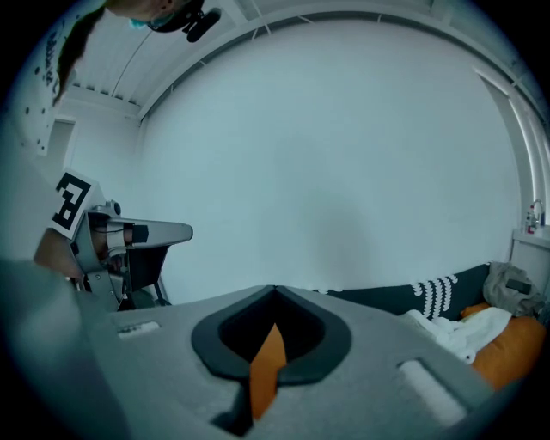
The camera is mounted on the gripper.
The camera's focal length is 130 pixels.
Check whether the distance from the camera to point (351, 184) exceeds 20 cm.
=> yes
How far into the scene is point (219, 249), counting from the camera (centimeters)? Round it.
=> 72 cm
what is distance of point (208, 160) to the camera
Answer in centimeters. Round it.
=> 71 cm
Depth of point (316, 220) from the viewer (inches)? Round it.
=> 21 in
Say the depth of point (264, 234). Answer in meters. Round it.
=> 0.62 m
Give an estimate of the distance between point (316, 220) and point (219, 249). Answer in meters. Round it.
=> 0.56 m
